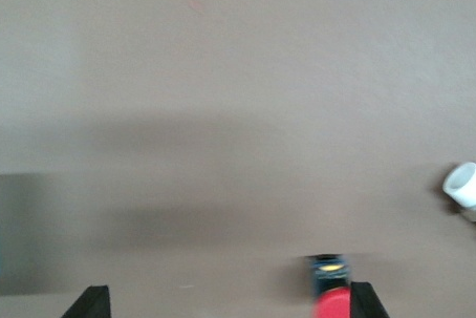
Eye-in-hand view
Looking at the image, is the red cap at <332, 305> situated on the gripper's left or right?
right

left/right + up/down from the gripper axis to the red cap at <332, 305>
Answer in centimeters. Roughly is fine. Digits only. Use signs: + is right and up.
6, -7

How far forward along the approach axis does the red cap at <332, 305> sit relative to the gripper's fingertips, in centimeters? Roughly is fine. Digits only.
12

